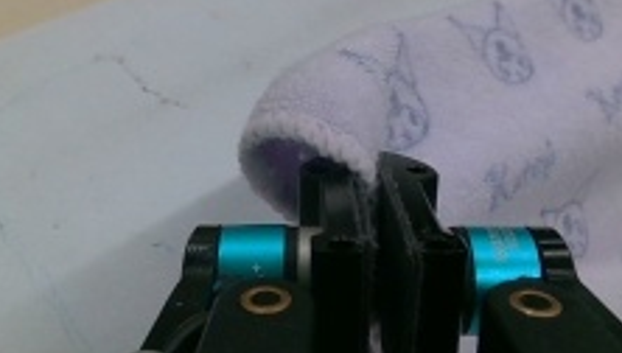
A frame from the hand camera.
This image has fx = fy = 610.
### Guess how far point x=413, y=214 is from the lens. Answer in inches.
3.5 in, roughly.

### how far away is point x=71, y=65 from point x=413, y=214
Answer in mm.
I get 190 mm.

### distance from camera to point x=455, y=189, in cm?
It's about 16.5 cm away.

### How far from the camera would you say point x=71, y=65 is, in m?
Close to 0.237 m.

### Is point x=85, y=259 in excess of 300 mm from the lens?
No.

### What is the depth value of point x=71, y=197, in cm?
It's 20.3 cm away.

